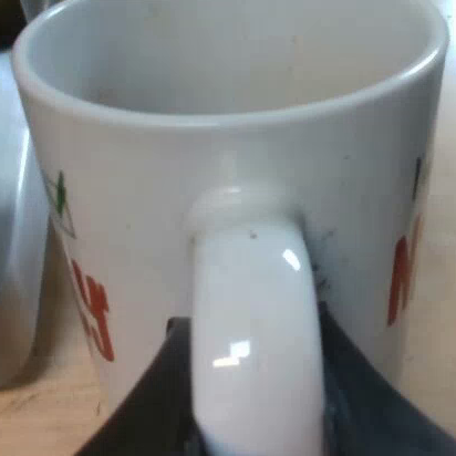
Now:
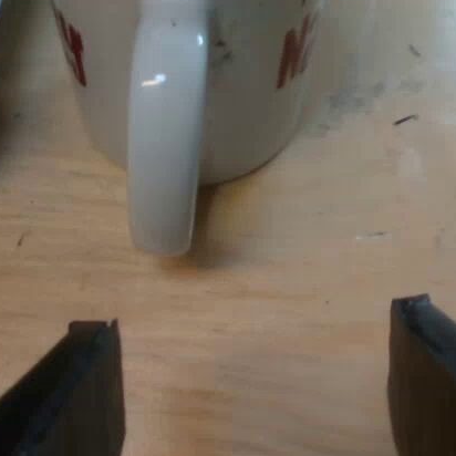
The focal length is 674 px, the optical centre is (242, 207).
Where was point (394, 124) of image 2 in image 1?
hidden
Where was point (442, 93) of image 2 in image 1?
[441, 214]
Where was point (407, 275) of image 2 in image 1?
[436, 395]
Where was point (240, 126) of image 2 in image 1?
hidden
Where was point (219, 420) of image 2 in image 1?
out of view
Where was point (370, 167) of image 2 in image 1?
hidden
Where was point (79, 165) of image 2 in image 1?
hidden
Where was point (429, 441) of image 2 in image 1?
on the gripper
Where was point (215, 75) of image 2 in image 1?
hidden
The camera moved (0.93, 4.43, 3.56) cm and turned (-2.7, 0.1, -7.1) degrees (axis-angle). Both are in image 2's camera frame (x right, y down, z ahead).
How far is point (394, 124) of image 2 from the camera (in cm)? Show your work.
Match in image 1: hidden, so can't triangulate
Depth by eye ≈ 25.4 cm
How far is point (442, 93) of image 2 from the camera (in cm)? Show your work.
Match in image 1: (441, 214)
Lens distortion: small
Corrected for the turn = (441, 214) rotated by (2.7, -0.1, 7.1) degrees = (439, 207)
Disparity in y = 207 − 93 = 114 px
Pixels from centre = 207 − 207 = 0 px
Depth = (focal length × move down − pixels from centre × move ahead) ÷ disparity = (674 × 4.43 − 0 × 3.56) ÷ 114 = (2985.82 − 0) ÷ 114 = 2985.82 ÷ 114 = 26.2 cm
